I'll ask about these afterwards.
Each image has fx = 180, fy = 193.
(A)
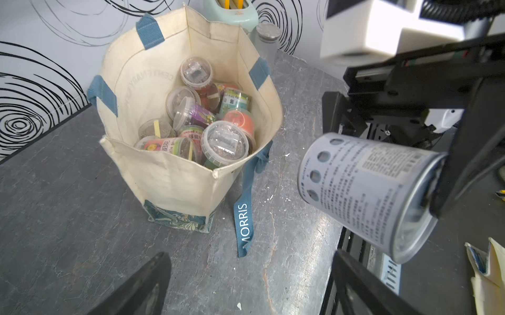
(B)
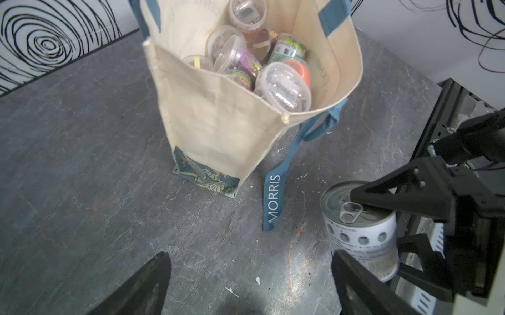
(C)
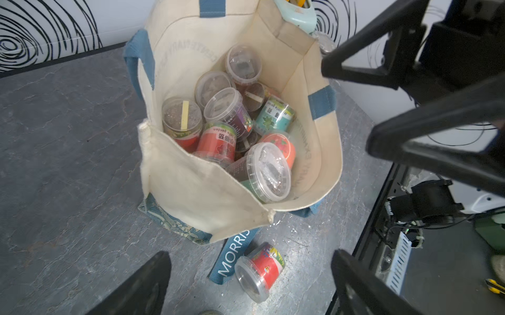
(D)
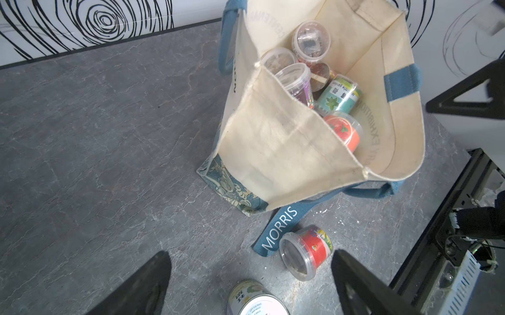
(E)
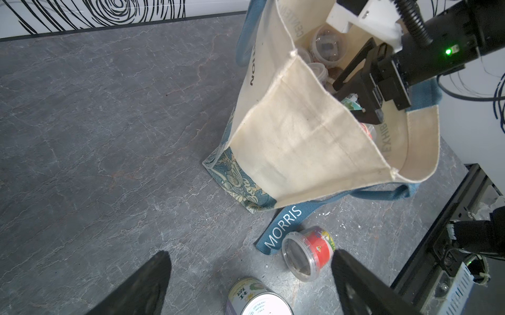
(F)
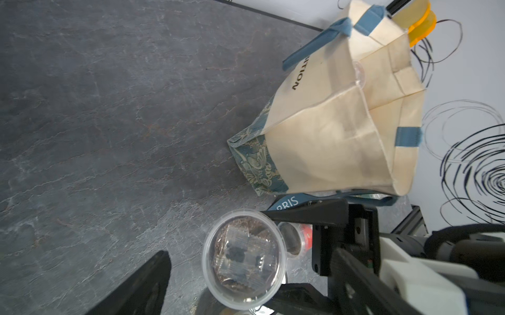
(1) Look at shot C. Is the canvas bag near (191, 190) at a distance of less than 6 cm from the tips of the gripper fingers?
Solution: No
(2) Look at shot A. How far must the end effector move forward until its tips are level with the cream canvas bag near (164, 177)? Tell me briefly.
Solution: 12.5 cm forward.
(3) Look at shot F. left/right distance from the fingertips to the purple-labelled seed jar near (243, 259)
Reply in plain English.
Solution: Roughly 0.6 cm to the left for the purple-labelled seed jar near (243, 259).
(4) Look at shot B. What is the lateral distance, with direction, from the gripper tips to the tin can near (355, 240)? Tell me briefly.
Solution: 10.6 cm to the right, more or less.
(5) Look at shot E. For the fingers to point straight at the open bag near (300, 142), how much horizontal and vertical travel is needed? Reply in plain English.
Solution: 4.6 cm to the right and 2.7 cm up, then it's aligned.
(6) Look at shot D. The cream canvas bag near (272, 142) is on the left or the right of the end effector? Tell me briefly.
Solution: Right, I think.
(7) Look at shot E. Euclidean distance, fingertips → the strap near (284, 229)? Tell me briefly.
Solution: The strap near (284, 229) is 24.9 cm away.
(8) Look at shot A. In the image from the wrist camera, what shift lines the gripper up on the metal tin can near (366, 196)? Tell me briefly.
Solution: Correction is 7.6 cm to the right and 1.5 cm up.
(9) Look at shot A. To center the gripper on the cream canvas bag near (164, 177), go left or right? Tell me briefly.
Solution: Going by the photo, left.
